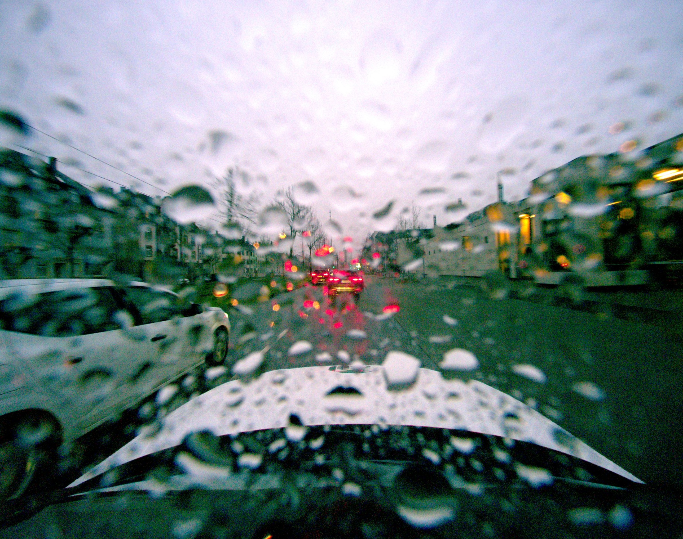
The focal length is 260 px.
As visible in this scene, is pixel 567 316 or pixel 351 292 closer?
pixel 567 316

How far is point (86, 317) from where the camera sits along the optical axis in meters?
2.25

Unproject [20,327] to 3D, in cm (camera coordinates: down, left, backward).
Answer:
(39, 217, -178)

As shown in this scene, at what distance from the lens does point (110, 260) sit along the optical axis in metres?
40.0

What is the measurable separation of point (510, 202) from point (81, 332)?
26.0 meters

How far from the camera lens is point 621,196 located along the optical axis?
1562 cm

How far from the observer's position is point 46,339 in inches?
76.4

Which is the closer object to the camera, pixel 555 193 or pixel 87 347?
pixel 87 347

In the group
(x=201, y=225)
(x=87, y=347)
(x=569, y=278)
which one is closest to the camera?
(x=87, y=347)

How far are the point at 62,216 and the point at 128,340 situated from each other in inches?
748

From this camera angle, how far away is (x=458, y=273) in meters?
29.0

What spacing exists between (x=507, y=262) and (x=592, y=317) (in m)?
16.0

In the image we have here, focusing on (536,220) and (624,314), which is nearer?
(624,314)

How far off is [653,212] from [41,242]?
54.5 meters

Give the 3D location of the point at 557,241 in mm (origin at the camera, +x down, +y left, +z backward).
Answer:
(-1285, -9904, -11594)

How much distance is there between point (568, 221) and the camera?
11.3 m

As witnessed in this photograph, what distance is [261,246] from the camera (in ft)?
168

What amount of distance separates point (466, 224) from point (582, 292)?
58.7 feet

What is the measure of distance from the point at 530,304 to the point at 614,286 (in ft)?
18.3

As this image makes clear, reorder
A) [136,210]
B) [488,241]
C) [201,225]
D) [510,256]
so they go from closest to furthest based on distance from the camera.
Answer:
[510,256] → [488,241] → [201,225] → [136,210]

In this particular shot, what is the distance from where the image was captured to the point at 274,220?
24369mm

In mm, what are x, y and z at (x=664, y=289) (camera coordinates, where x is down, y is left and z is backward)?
(731, -11692, -9101)

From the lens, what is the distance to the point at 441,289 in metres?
15.0
